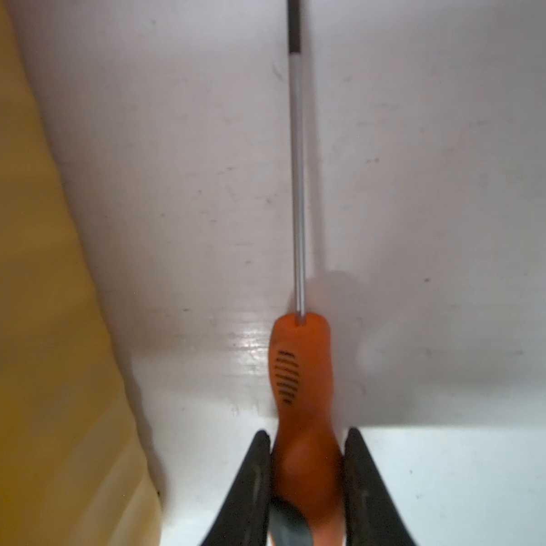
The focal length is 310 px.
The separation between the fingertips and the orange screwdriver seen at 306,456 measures 0.7 inches.
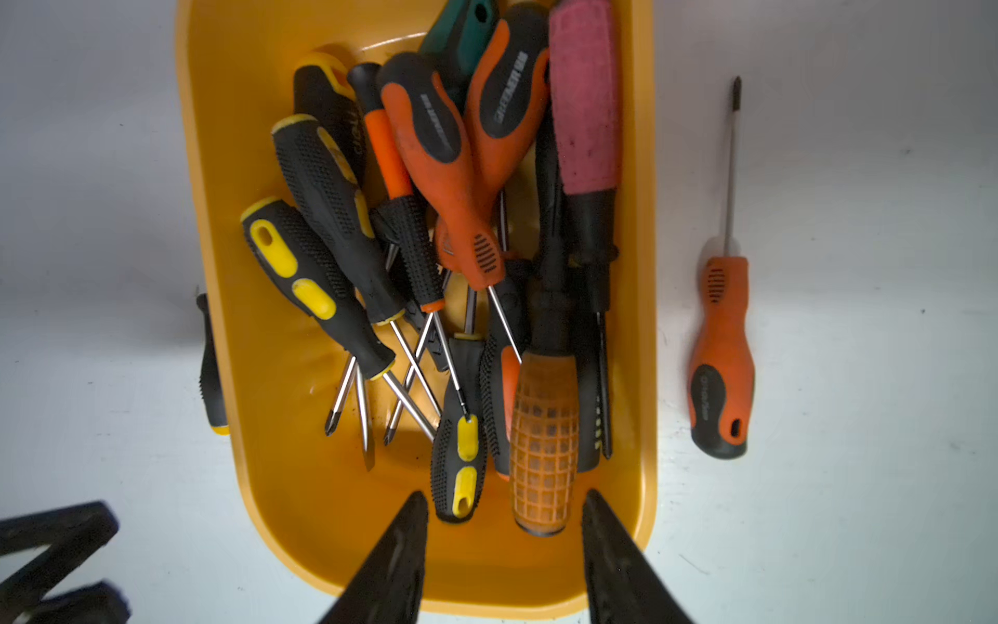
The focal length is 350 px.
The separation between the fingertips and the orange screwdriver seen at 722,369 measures 4.4 inches.
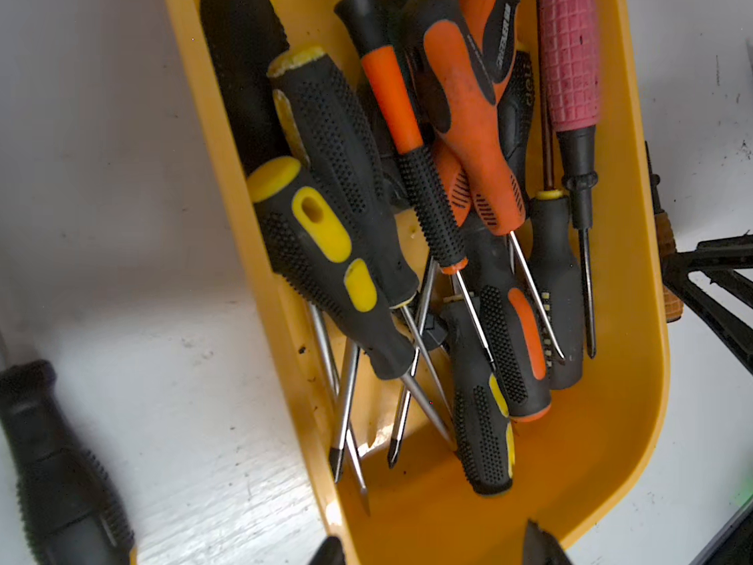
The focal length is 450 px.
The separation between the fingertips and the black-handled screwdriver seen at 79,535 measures 4.3 inches.
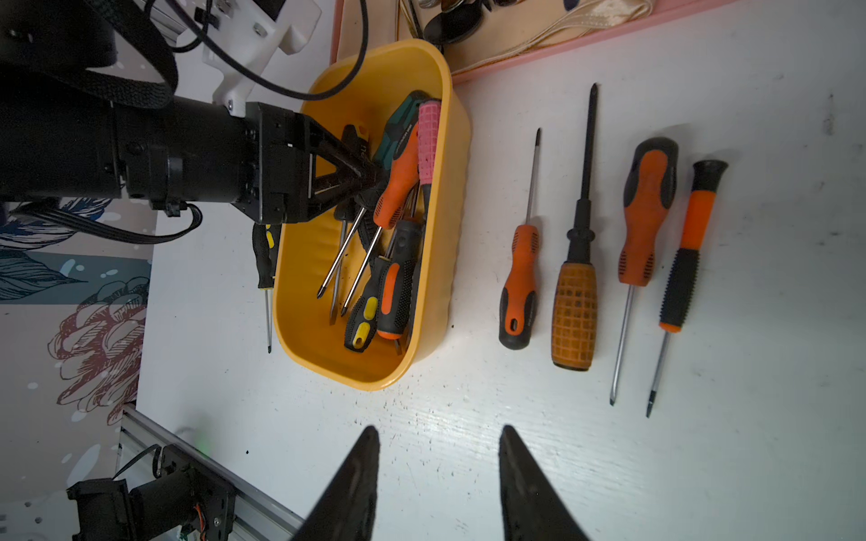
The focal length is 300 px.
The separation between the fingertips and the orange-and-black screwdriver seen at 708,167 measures 8.0 inches.
